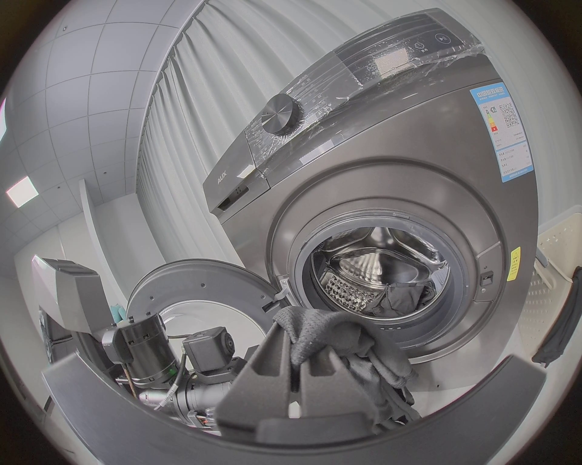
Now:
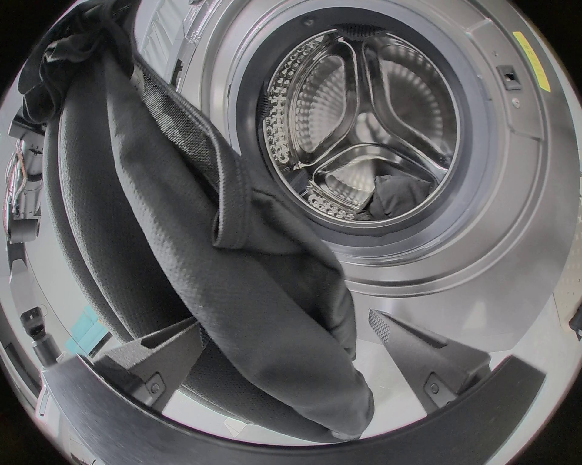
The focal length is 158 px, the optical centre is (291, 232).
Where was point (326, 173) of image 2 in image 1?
[341, 259]
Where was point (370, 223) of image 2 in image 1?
[385, 319]
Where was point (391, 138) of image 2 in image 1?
[397, 242]
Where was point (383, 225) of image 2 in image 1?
[392, 322]
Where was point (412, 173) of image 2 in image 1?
[409, 263]
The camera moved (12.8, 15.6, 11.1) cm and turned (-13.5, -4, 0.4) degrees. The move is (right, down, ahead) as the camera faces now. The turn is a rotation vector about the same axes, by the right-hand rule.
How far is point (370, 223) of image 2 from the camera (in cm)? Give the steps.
Match in image 1: (385, 319)
Lens distortion: too large to triangulate
Estimated depth: about 25.4 cm
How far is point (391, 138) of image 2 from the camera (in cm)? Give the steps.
Match in image 1: (397, 242)
Lens distortion: too large to triangulate
Estimated depth: about 30.6 cm
